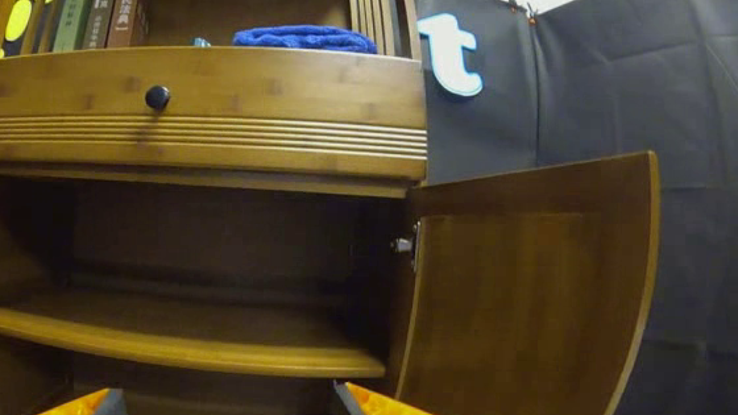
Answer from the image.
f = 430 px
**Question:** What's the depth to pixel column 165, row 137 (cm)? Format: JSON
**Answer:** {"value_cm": 37.4}

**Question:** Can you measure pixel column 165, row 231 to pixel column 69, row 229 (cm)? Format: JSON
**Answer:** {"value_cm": 18.8}

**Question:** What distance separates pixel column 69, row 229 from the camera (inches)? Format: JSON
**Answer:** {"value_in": 24.8}

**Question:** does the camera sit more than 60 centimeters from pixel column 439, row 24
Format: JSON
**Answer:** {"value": true}

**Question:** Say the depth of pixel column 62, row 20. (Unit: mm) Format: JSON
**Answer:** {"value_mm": 514}

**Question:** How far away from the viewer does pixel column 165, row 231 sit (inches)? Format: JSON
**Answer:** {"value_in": 28.3}

